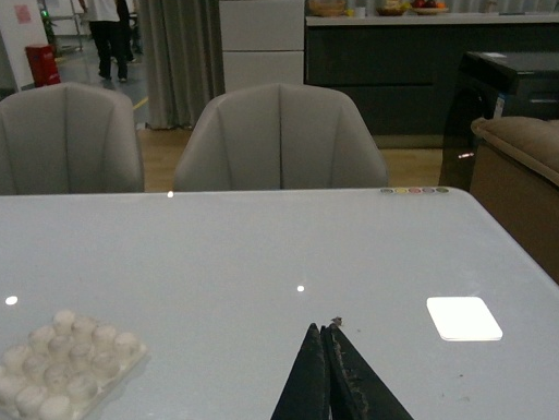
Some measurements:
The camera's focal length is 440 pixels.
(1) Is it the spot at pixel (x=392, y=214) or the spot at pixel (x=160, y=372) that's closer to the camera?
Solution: the spot at pixel (x=160, y=372)
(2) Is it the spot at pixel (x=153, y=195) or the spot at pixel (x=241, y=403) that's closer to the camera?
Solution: the spot at pixel (x=241, y=403)
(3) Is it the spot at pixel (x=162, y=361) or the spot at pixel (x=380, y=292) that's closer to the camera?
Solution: the spot at pixel (x=162, y=361)
